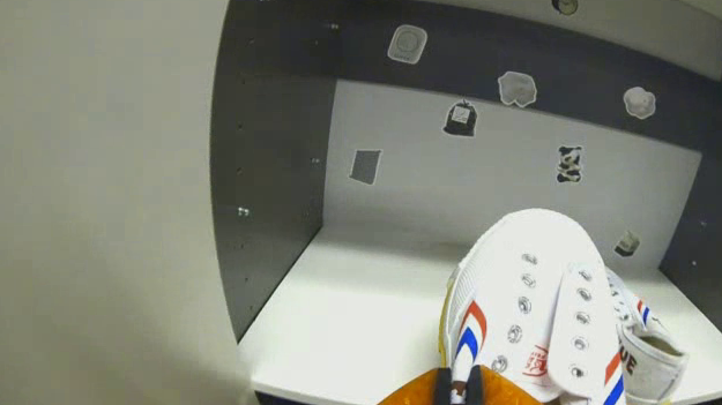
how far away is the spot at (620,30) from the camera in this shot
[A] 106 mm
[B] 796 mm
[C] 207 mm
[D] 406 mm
D
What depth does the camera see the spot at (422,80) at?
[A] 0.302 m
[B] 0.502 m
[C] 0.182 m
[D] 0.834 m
B
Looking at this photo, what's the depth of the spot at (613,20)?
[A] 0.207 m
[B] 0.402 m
B
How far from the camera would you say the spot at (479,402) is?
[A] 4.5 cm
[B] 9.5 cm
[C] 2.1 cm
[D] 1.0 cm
B
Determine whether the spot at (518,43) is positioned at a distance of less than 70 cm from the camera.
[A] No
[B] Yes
B
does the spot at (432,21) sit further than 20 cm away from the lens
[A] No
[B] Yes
B
